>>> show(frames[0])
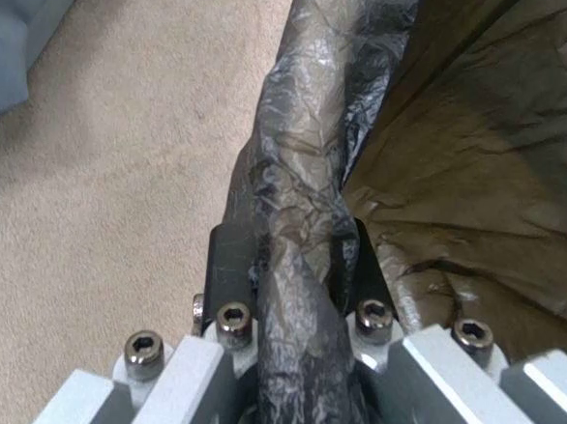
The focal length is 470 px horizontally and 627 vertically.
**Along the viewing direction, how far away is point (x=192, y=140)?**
0.615 meters.

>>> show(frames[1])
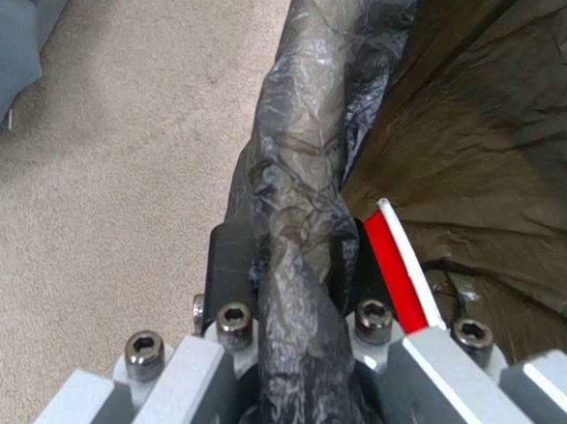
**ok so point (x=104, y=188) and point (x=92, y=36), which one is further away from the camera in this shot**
That would be point (x=92, y=36).

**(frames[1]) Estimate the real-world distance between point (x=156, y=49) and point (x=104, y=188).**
Around 0.178 meters.

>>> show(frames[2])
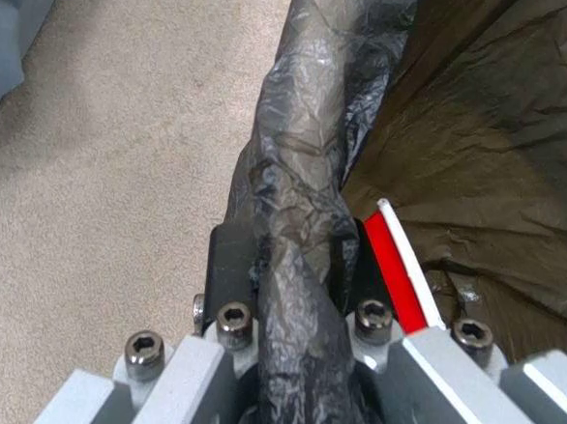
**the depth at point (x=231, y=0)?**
0.689 meters or so.

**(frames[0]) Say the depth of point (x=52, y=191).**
Depth: 0.552 meters.

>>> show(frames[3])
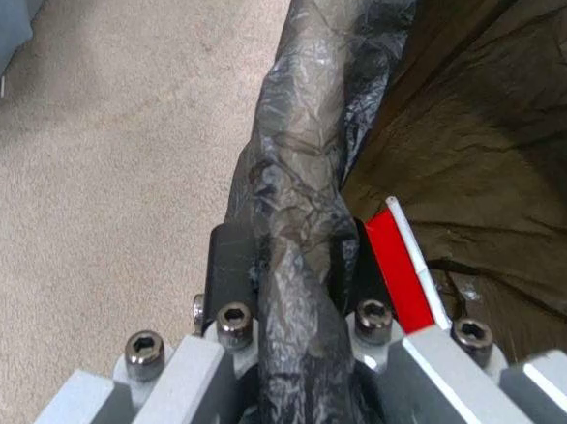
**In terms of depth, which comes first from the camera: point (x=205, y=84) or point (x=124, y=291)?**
That's point (x=124, y=291).

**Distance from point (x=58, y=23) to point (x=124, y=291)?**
My estimate is 0.314 meters.

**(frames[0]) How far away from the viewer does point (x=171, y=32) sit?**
0.686 meters.

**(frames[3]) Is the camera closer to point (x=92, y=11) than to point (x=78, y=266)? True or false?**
False

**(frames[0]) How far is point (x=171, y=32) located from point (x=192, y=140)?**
0.157 meters

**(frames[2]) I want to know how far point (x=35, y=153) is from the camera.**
Somewhere near 0.558 meters.

